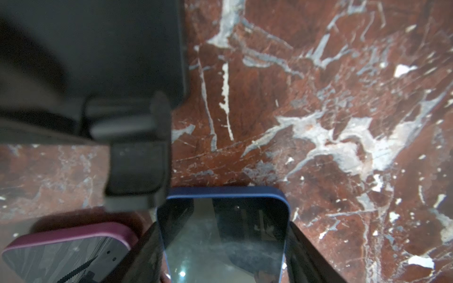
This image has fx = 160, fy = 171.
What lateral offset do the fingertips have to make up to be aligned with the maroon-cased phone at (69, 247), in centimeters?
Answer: 8.6 cm to the left.
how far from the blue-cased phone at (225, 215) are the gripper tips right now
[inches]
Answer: 0.7 in.
